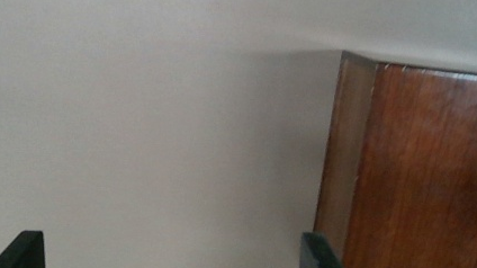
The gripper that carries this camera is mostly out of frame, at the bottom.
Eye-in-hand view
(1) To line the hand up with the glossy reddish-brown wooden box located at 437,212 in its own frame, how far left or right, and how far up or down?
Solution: Right: 23 centimeters / down: 7 centimeters
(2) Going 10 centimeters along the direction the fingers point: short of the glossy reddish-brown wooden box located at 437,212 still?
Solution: Yes
